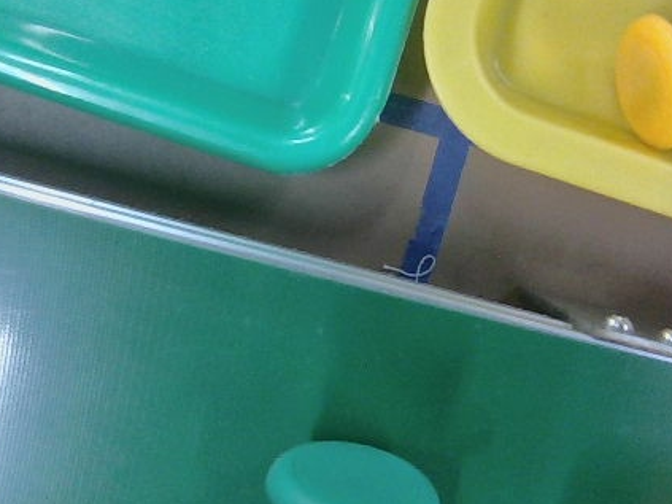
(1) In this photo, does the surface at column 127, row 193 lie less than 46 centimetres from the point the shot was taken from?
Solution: Yep.
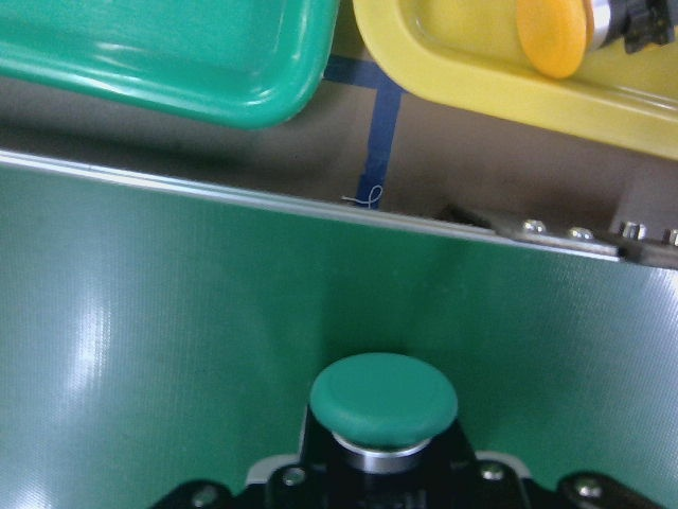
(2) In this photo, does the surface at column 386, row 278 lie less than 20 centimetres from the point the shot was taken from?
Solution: Yep.
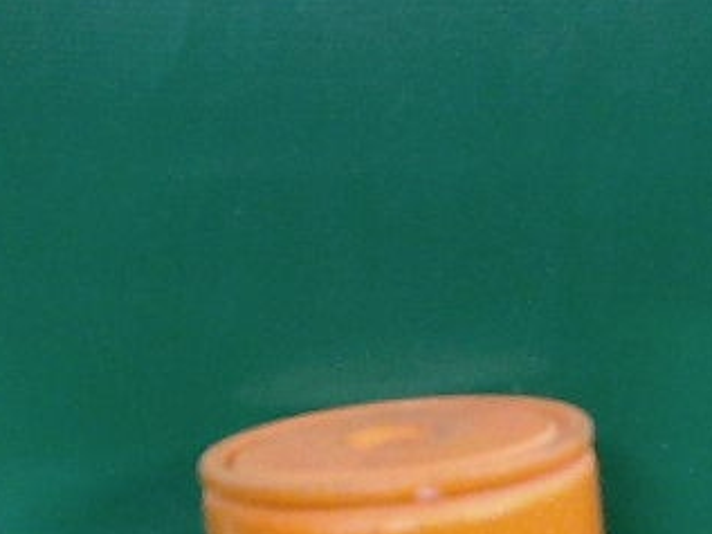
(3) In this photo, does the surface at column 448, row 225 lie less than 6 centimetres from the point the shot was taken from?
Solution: Nope.
